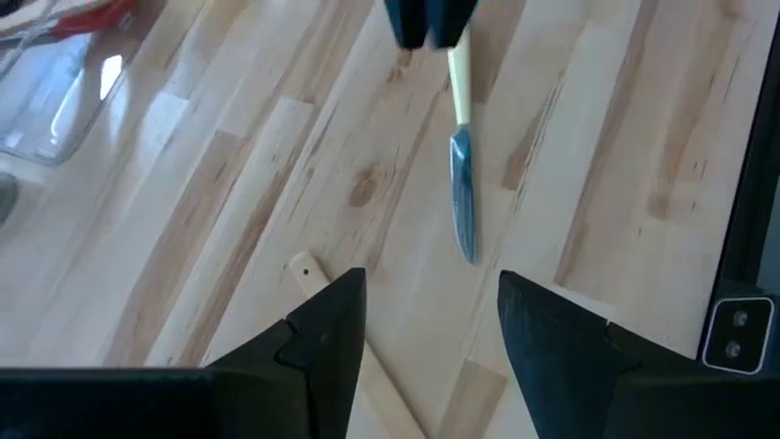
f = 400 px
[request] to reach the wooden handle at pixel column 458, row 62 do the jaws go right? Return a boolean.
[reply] true
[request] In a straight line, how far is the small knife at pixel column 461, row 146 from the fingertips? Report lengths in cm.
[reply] about 22.1 centimeters
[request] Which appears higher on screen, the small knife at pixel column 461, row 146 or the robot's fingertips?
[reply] the small knife at pixel column 461, row 146
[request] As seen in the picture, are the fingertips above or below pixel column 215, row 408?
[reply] above
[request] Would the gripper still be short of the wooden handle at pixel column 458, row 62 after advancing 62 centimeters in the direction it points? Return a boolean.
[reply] false
